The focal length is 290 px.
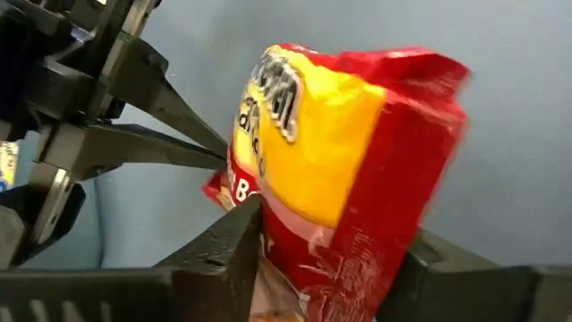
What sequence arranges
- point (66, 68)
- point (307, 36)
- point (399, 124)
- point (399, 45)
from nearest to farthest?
1. point (399, 124)
2. point (66, 68)
3. point (399, 45)
4. point (307, 36)

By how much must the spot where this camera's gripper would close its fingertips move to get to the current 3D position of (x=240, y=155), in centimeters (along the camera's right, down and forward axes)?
(-2.7, -2.0, 0.1)

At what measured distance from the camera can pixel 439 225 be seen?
0.370 ft

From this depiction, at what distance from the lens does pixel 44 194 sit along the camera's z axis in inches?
5.68

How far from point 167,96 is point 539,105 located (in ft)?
0.526

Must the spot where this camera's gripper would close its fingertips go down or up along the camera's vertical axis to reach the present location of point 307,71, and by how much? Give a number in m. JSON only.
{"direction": "up", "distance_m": 0.041}

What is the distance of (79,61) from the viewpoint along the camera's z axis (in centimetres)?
13.5

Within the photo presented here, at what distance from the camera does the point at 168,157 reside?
15.2 centimetres

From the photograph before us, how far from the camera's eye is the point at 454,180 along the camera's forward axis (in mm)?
115

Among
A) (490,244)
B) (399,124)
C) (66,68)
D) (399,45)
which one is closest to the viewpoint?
(399,124)

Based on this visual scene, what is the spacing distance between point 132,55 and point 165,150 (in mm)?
48

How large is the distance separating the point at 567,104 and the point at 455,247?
80 mm

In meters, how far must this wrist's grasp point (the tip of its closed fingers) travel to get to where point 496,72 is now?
0.094

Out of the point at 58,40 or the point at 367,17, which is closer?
the point at 58,40

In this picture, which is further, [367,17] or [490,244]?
[367,17]

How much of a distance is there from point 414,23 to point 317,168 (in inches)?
4.80

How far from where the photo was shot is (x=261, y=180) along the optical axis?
3.55 inches

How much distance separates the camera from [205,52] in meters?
0.266

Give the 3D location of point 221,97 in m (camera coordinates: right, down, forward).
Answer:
(-0.049, -0.048, 0.227)

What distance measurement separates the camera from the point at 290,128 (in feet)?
0.244

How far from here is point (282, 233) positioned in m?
0.080

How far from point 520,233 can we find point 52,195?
0.202m

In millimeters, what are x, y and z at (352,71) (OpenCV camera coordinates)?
(15, -19, 63)

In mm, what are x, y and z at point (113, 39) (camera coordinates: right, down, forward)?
(-82, -58, 139)

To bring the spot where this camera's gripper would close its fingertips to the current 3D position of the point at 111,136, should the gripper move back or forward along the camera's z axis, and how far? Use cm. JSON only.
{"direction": "forward", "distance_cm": 3.0}

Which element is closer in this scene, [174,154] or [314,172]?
[314,172]

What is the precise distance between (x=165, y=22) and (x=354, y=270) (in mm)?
370
